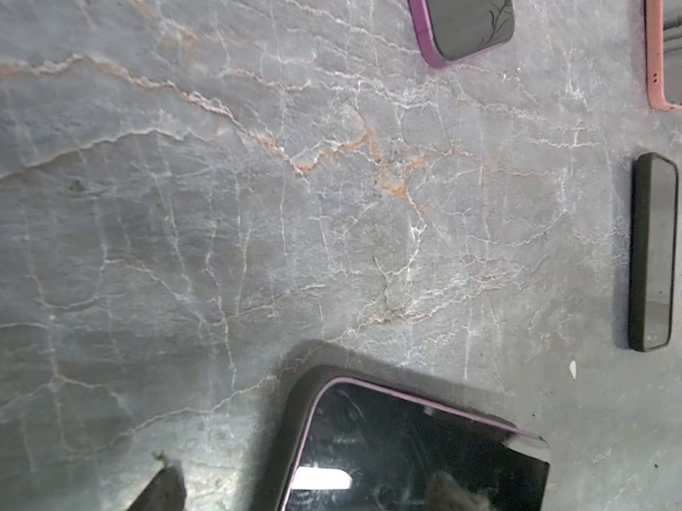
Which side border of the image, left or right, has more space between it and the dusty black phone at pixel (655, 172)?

Left.

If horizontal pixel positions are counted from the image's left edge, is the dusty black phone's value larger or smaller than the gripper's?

Larger.

